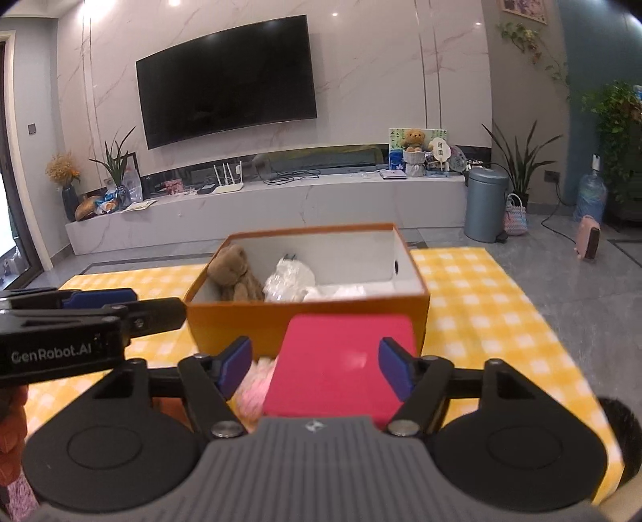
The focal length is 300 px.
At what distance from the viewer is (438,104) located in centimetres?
158.8

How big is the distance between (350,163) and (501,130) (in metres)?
1.09

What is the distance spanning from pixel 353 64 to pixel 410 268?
1.69 m

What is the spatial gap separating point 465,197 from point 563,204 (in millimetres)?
1109

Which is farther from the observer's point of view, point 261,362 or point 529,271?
point 529,271

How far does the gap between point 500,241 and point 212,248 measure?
1745 millimetres

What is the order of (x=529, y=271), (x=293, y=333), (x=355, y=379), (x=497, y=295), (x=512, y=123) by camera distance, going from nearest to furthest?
(x=355, y=379) → (x=293, y=333) → (x=497, y=295) → (x=529, y=271) → (x=512, y=123)

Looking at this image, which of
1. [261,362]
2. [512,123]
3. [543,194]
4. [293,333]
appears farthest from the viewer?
[543,194]

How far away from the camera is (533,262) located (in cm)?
128.9

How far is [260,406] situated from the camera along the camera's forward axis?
28.1cm

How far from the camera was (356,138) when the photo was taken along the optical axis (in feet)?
5.81

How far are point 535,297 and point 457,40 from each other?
5.243 feet

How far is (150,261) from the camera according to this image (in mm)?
1758

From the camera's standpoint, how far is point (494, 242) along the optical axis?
1515 millimetres

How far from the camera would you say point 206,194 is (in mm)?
1795

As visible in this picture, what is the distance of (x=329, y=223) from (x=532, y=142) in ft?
5.25

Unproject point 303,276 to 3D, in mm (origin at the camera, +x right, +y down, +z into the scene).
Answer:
(-24, 9, 495)

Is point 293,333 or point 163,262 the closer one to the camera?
point 293,333

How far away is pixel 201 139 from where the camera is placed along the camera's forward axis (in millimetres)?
1819

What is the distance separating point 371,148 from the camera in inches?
70.94

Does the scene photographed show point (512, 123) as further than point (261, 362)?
Yes

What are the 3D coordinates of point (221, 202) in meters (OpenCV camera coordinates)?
(-0.600, -0.420, 1.780)

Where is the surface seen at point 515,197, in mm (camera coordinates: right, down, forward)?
(1225, -453, 1533)
